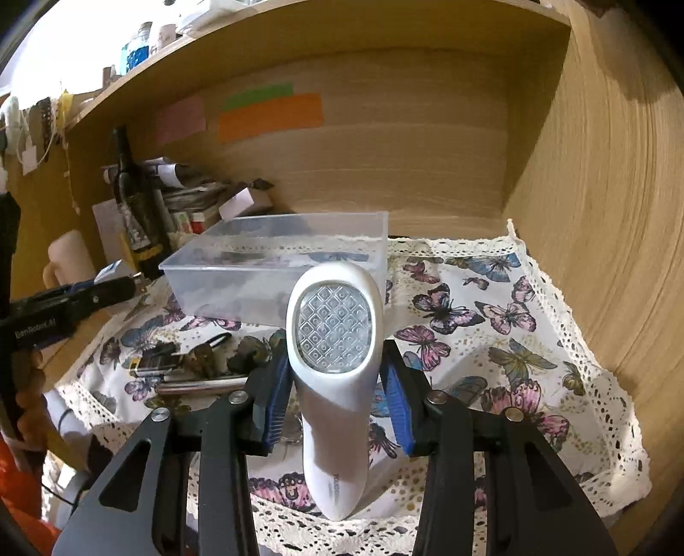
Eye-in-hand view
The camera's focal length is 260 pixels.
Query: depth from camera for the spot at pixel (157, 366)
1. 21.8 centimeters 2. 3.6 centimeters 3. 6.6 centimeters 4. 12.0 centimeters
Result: 1
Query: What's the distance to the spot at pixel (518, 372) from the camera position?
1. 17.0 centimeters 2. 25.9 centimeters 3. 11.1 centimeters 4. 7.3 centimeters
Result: 1
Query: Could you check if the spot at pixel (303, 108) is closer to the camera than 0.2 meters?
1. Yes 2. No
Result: 2
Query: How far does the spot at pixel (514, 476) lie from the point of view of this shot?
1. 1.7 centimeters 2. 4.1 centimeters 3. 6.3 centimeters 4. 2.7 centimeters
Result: 2
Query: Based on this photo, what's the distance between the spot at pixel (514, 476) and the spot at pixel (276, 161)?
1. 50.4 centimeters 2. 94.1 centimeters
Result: 1
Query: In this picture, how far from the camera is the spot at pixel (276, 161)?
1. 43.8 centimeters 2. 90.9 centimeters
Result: 1
